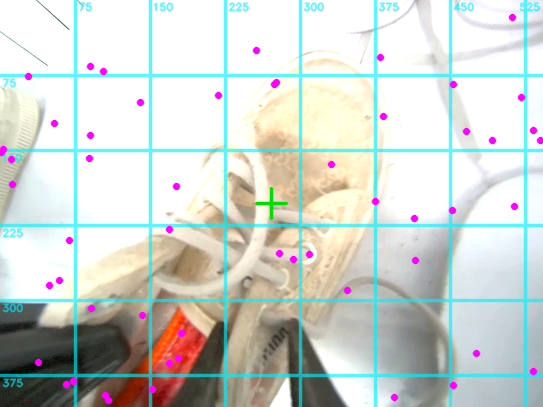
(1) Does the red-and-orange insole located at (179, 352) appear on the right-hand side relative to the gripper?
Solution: nope
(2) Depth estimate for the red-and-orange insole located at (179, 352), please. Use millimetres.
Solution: about 99 mm
